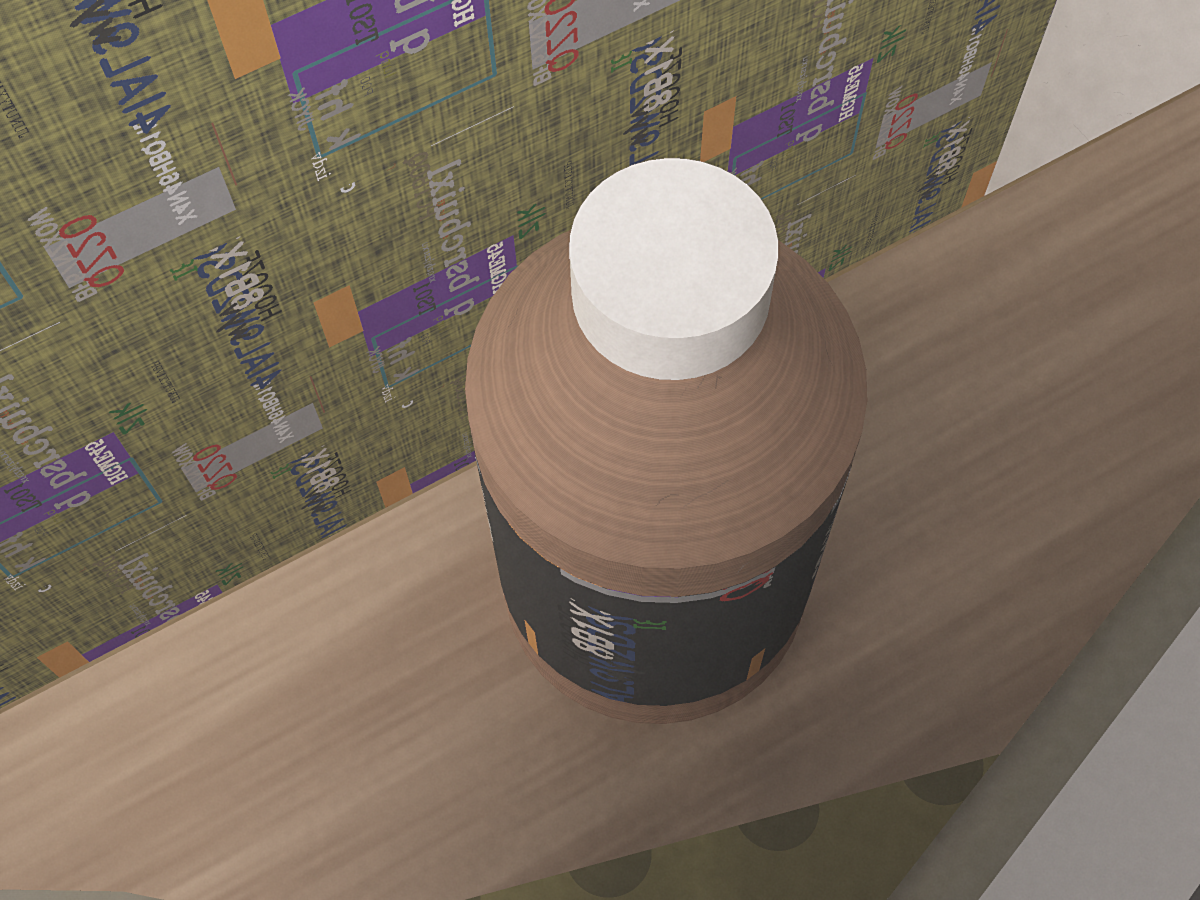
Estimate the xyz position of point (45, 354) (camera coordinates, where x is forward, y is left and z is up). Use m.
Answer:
(0.530, 0.182, 0.031)

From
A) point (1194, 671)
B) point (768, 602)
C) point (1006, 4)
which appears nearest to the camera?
point (1194, 671)

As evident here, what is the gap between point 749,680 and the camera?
33.6cm

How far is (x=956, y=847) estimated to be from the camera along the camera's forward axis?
20.9cm

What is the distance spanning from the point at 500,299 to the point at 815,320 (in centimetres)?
5.3

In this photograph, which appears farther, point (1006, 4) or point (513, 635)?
point (1006, 4)

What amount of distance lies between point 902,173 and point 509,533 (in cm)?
52.7

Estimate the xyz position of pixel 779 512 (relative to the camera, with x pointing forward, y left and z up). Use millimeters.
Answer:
(257, -29, -10)

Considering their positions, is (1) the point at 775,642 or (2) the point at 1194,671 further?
(1) the point at 775,642

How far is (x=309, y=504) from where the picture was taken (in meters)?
0.72

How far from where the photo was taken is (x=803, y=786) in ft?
1.11

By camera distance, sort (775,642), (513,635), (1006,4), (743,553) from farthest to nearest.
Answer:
(1006,4), (513,635), (775,642), (743,553)

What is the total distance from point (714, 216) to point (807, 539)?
6.5 centimetres

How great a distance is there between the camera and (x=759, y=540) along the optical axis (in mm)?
257

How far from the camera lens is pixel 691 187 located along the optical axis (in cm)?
23.6

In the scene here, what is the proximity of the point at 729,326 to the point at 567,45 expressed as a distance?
0.34m

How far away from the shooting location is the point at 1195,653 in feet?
0.40

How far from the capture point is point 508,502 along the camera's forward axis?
0.26 meters

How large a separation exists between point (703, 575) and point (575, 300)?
53 mm

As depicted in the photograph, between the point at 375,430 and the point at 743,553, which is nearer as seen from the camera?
the point at 743,553

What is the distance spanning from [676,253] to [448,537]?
148 mm

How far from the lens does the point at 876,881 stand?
1.085 feet

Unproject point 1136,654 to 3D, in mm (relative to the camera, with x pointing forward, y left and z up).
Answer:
(154, -51, -20)
